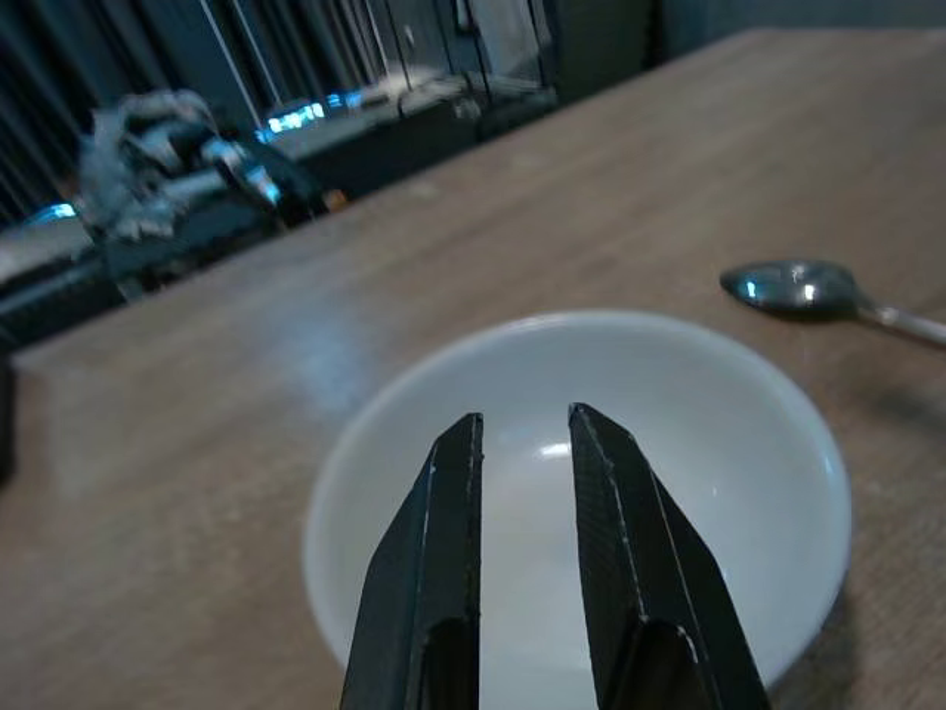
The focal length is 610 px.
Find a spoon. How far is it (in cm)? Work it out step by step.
Pixel: (806, 289)
Opposite edges: (831, 318), (841, 267)
Size in the image = √((841 - 831)² + (318 - 267)²) = 52 px
Physical size ≈ 2.5 cm
Distance from the camera = focal length · physical size / size in the image = 610 · 2.5 / 52 = 29.3 cm
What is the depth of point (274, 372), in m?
0.358
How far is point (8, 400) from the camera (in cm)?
41.6
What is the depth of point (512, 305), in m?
0.348
